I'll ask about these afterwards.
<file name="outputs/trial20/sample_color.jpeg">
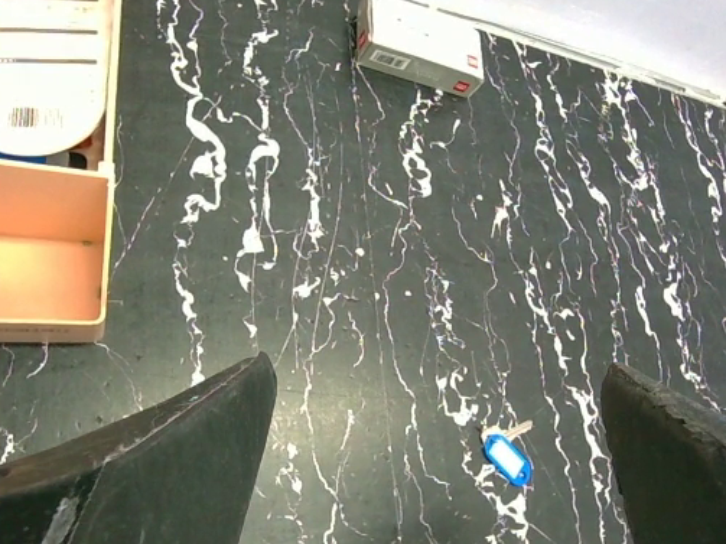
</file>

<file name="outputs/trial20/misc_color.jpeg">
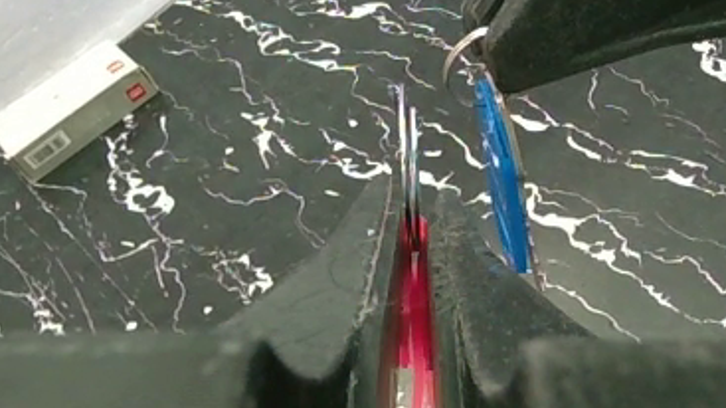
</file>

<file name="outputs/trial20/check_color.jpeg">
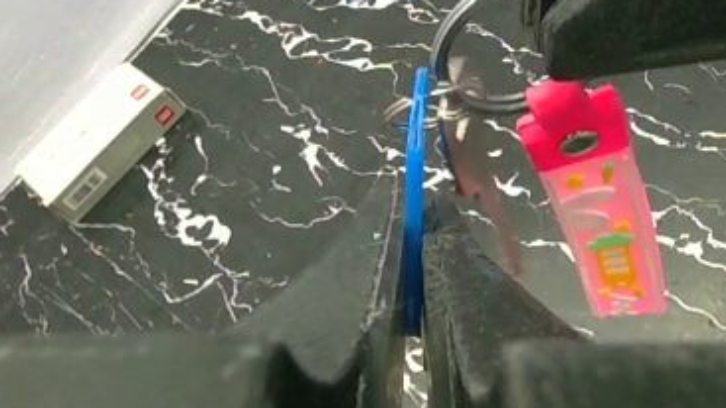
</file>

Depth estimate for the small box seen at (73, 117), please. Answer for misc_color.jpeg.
~56.9 centimeters.
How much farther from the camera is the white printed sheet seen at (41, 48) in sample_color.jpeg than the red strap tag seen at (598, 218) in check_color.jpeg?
17.5 centimeters.
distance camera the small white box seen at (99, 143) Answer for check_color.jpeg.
~54.5 centimeters.
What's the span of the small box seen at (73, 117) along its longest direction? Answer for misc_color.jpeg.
~11.0 centimeters.
